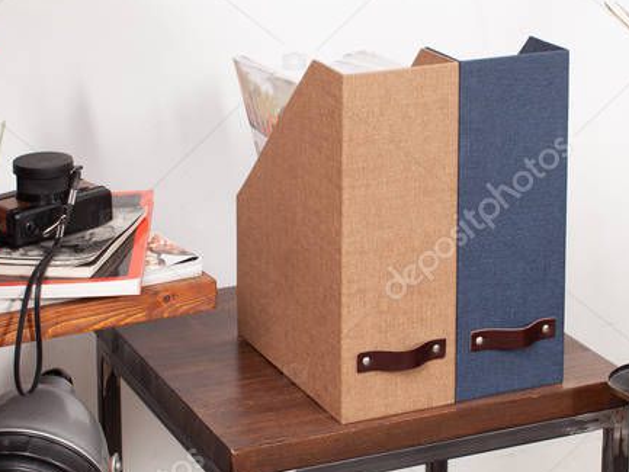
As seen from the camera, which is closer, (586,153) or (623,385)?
(623,385)

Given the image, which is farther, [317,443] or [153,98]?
[153,98]

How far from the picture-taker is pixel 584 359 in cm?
215

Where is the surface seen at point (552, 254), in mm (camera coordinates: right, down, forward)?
(287, 23, 1992)

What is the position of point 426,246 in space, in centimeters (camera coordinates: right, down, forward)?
(13, 1, 191)

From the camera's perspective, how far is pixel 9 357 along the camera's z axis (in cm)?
246

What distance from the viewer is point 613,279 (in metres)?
2.91

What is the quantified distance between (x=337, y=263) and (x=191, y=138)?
2.19 feet

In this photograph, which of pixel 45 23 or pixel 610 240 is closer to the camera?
pixel 45 23

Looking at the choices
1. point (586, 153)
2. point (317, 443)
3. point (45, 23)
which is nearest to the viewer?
point (317, 443)

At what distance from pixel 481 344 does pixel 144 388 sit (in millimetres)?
466

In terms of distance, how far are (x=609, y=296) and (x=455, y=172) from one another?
1096 millimetres

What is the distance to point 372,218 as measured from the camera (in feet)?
6.15

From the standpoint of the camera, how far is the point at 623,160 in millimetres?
2856

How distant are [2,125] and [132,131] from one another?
0.24 m

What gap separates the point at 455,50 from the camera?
8.72 ft

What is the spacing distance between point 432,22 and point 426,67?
79cm

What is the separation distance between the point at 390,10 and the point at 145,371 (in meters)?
0.76

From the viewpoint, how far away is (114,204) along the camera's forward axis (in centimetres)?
218

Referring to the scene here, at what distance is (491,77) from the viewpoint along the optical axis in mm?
1889

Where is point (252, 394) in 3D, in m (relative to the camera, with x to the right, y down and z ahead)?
(-0.08, 0.19, 2.03)

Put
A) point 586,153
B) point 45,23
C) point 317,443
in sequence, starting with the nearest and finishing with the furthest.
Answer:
point 317,443, point 45,23, point 586,153

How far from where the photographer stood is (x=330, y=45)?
2.56m
